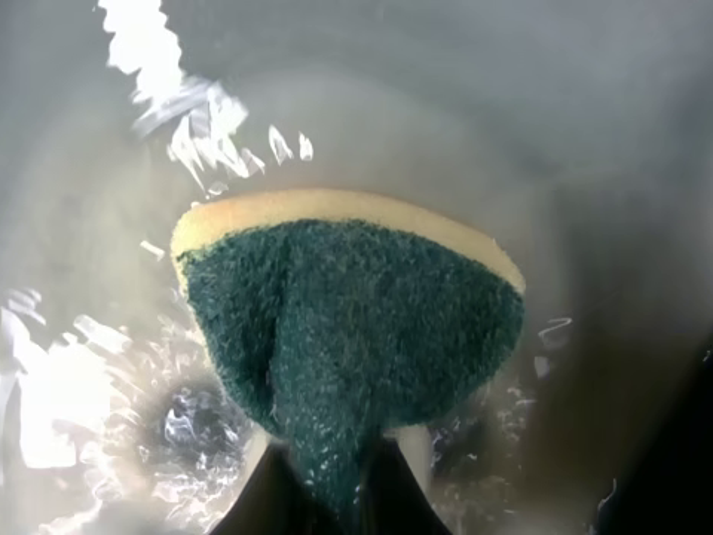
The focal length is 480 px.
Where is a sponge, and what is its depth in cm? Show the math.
Location: (354, 294)
Edges: (227, 201), (448, 411)
Size in pixels = sqrt((448 - 227)**2 + (411 - 201)**2) = 305 px
Physical size ~ 5.9 cm
Depth = focal length * physical size / size in pixels = 480 * 5.9 / 305 = 9.3 cm
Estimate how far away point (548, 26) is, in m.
0.090
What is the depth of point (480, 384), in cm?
9.5
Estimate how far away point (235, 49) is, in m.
0.092
